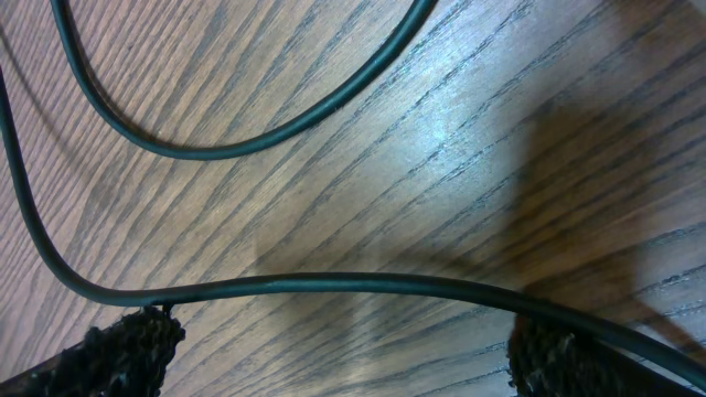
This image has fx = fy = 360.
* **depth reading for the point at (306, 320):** 12.3 centimetres
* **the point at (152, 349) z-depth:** 8.5 centimetres
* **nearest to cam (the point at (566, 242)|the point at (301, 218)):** the point at (566, 242)
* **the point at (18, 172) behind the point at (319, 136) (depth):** 5.4 centimetres
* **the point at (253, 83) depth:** 11.1 centimetres
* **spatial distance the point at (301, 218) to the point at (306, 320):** 3.7 centimetres
